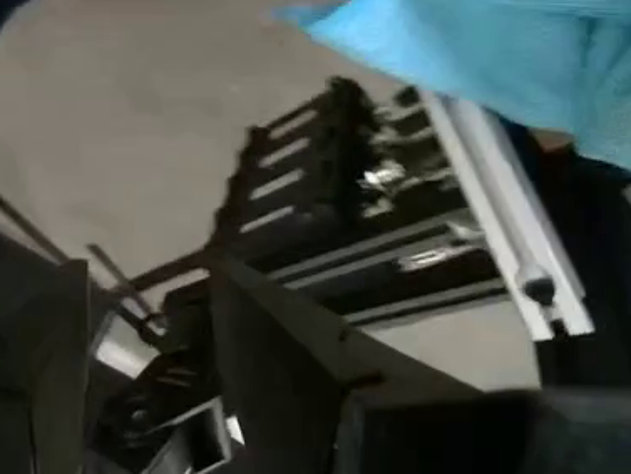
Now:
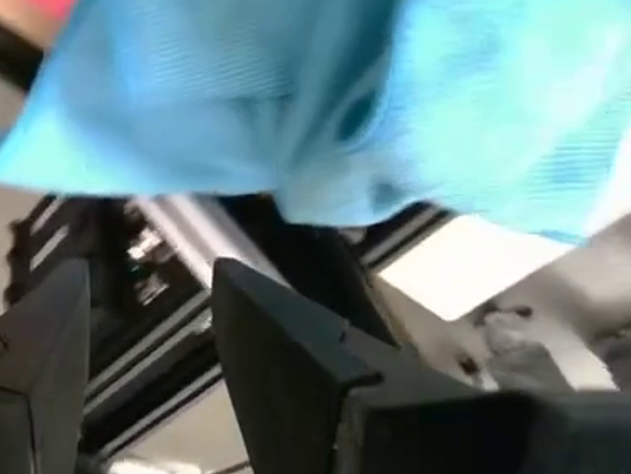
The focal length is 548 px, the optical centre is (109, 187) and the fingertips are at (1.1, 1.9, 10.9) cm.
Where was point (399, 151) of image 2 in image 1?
out of view
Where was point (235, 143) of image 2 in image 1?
[555, 67]
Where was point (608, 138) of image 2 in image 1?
out of view
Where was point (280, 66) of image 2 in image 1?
out of view
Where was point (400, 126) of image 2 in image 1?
out of view
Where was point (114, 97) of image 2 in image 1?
out of view
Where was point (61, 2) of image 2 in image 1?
out of view
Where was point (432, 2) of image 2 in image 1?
out of view
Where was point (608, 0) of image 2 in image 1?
out of view
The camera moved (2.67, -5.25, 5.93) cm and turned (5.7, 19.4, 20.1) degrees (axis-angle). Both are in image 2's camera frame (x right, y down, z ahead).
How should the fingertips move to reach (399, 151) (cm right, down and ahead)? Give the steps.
Match in image 1: out of view, so can't triangulate
Depth by eye ≈ 15.2 cm
Right of the camera = (x - centre x) · depth / focal length = (399 - 109) · 15.2 / 548 = 8.0 cm
Down from the camera = (y - centre y) · depth / focal length = (151 - 187) · 15.2 / 548 = -1.0 cm
Offset = (right, down, depth) - fingertips = (8.0, -1.0, 15.2) - (1.1, 1.9, 10.9) = (6.9, -2.9, 4.3) cm
If I closed now, would that point be between the fingertips? no
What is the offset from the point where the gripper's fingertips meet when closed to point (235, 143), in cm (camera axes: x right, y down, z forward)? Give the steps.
Match in image 1: (555, 67)
Lens distortion: small
Without the rotation = (555, 67) rotated by (-5.7, -19.4, -20.1) degrees = (258, 48)
Parallax in y = 48 - 143 = -95 px
Pixels from centre = 48 - 187 = -139 px
Depth = (focal length · move down - pixels from centre · move ahead) / parallax = (548 · (-5.25) - (-139) · 5.93) / (-95) = (-2877 - (-824.27)) / (-95) = -2052.73 / (-95) = 21.6 cm
Right of the camera = (x - centre x) · depth / focal length = (235 - 109) · 21.6 / 548 = 5.0 cm
Down from the camera = (y - centre y) · depth / focal length = (143 - 187) · 21.6 / 548 = -1.7 cm
Offset = (right, down, depth) - fingertips = (5.0, -1.7, 21.6) - (1.1, 1.9, 10.9) = (3.9, -3.6, 10.7) cm
If I closed now, would that point be between the fingertips? no
